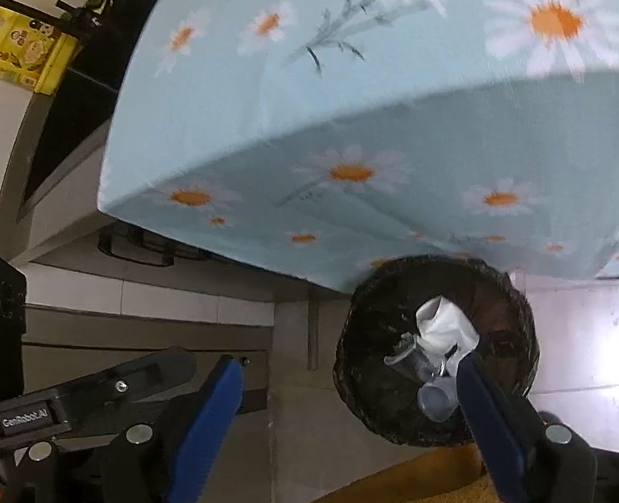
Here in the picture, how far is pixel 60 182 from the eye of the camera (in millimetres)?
345

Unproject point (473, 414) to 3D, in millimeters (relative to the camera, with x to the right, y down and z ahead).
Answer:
(46, 46, 91)

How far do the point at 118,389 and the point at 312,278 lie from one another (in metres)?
0.35

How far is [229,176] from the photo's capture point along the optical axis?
198 millimetres

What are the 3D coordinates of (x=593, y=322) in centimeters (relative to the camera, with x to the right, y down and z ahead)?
(68.4, 16.7, 69.2)

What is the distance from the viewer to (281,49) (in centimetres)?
16.5

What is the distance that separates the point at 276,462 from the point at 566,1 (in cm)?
130.5

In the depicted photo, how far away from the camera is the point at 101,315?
28.07 inches

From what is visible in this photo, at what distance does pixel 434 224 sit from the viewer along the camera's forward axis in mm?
273

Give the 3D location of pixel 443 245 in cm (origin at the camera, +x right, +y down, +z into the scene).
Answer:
(13.6, -0.7, 36.0)

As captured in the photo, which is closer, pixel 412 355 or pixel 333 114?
pixel 333 114

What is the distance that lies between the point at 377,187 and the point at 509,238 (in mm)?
157

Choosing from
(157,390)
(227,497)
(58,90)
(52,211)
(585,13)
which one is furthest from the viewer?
(227,497)

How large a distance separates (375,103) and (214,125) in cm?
9.0

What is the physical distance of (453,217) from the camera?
251 millimetres

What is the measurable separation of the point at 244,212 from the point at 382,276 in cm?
25.6

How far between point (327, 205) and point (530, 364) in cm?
29.5

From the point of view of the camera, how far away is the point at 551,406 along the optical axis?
0.71m

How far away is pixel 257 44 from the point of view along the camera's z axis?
6.99 inches

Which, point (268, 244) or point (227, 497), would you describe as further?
point (227, 497)

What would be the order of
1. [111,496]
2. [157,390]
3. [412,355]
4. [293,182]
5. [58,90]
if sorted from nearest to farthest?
[111,496] < [157,390] < [293,182] < [412,355] < [58,90]

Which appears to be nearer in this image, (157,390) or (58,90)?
(157,390)

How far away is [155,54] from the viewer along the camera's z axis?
25.7 cm
